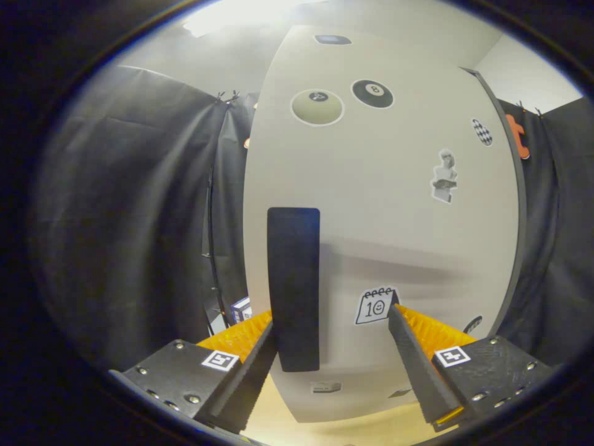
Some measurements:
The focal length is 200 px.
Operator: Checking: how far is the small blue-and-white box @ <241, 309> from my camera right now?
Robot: 58.8 cm
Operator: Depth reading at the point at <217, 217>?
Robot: 91.6 cm
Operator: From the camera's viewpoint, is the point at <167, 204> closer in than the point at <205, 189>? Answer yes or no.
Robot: yes
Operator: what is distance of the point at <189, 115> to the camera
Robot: 75.1 cm
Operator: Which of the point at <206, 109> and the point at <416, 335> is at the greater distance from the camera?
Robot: the point at <206, 109>
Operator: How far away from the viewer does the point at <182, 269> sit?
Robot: 82.5 cm
